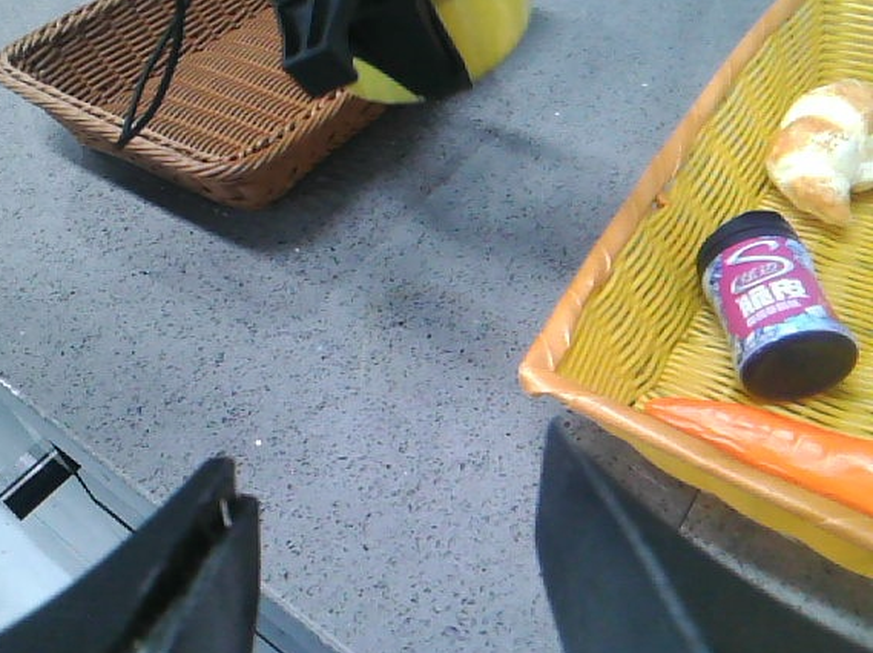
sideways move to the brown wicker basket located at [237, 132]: 4.1 inches to the left
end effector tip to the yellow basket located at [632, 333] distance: 10.1 inches
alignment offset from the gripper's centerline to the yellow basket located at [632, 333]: 4.4 inches to the right / 2.5 inches down
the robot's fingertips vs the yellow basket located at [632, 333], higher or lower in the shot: lower
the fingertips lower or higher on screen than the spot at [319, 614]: higher
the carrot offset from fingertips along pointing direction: 6.1 inches
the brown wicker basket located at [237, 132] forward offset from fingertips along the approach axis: 17.0 inches
